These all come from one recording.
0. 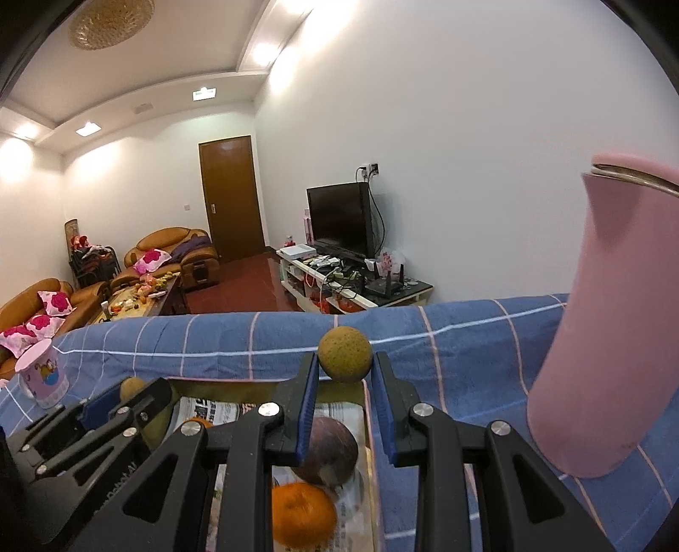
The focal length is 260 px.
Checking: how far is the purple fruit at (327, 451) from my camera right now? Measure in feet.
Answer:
0.5
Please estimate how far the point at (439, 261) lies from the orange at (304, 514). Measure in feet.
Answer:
4.2
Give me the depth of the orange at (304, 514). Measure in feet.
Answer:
0.3
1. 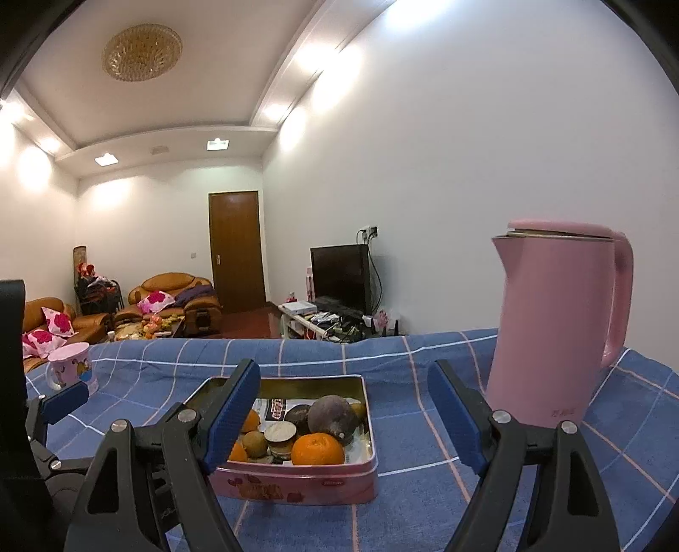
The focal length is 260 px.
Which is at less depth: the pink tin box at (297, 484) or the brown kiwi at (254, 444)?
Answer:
pink tin box
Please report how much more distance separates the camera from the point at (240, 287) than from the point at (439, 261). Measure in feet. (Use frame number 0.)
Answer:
5.6
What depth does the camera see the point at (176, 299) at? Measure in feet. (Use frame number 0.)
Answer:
6.1
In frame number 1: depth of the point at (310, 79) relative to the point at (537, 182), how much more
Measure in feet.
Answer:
4.7
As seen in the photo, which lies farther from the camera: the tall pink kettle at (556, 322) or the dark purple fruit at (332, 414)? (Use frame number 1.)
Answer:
dark purple fruit
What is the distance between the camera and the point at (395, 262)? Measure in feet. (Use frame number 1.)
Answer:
5.1
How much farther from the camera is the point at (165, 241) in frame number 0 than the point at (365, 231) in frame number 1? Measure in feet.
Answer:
4.2
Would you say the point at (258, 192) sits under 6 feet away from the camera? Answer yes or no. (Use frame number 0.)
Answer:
No
